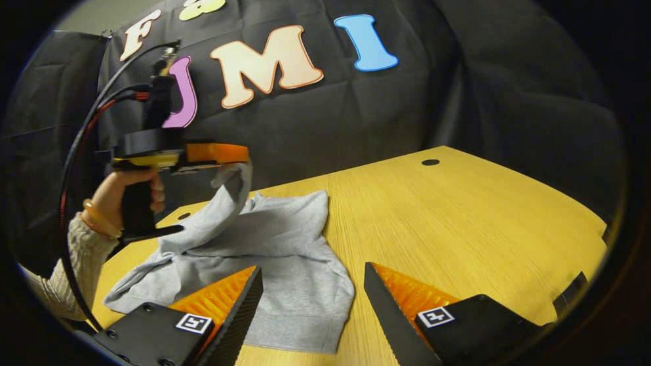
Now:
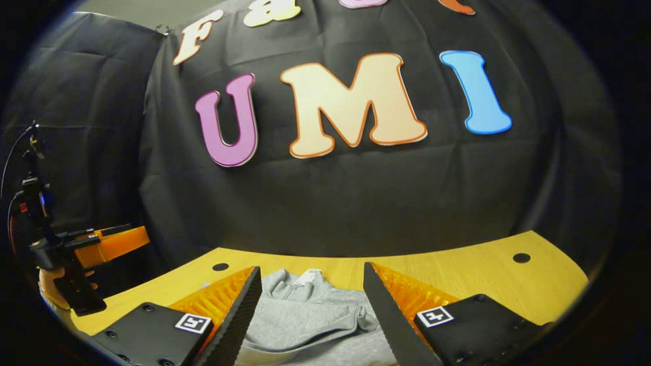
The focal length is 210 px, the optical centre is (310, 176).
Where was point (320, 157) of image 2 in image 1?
[245, 105]
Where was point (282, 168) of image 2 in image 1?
[218, 119]
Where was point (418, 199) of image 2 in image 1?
[324, 125]
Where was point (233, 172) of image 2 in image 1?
[180, 132]
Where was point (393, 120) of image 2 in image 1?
[295, 71]
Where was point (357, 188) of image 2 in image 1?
[275, 124]
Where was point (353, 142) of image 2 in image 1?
[267, 90]
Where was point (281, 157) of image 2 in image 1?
[216, 112]
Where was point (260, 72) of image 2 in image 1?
[195, 54]
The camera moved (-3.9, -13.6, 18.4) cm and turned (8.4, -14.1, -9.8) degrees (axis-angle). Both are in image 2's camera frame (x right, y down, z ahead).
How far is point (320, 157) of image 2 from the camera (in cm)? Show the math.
In image 1: (245, 105)
Lens distortion: too large to triangulate
Depth by eye ≈ 54.8 cm
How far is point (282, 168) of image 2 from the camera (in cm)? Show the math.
In image 1: (218, 119)
Lens distortion: too large to triangulate
Depth by eye ≈ 58.5 cm
